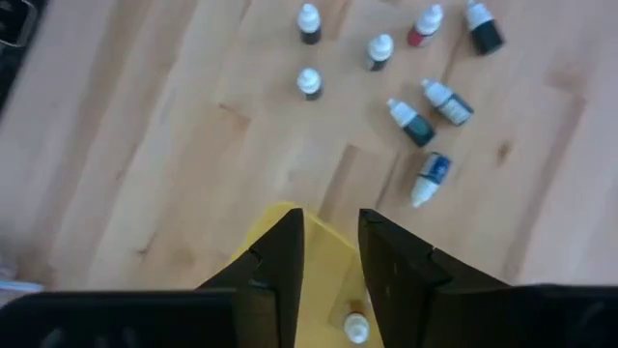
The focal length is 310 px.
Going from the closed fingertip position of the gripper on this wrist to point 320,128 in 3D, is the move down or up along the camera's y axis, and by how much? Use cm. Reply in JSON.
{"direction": "up", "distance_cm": 5.7}

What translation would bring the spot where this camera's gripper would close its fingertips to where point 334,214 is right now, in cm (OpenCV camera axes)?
(1.4, 1.9, 17.0)

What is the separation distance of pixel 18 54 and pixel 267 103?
244 mm

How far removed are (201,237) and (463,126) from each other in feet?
0.835

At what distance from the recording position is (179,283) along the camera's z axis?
0.288 meters

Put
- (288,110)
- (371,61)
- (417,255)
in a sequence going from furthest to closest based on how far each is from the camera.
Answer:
(288,110), (371,61), (417,255)

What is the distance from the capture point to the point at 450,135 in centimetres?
27.3

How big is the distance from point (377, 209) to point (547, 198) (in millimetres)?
146

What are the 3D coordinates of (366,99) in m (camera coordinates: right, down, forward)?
(0.053, -0.064, 0.279)

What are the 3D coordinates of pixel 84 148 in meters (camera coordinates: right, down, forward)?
(-0.212, -0.022, 0.296)

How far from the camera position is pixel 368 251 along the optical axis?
10.1 centimetres

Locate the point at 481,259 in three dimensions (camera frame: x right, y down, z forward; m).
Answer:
(0.151, 0.076, 0.270)

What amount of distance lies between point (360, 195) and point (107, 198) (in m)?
0.236

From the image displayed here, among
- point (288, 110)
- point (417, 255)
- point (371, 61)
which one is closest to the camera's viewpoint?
point (417, 255)

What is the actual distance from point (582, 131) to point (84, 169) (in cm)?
44.9

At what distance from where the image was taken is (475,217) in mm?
271

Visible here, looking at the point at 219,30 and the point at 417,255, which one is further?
the point at 219,30

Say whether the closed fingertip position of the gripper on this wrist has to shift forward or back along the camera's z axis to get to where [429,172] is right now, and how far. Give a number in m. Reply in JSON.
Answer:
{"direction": "forward", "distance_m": 0.148}

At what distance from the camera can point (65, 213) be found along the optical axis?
0.296 metres

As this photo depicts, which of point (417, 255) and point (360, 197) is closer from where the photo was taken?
point (417, 255)

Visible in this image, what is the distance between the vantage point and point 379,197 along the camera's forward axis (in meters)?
0.277

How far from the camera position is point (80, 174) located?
0.296m

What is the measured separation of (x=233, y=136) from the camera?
28.7cm

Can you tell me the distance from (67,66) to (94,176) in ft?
0.359

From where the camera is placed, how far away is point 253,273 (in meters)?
0.063

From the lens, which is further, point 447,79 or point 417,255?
point 447,79

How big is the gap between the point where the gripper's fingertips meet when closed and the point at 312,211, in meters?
0.173
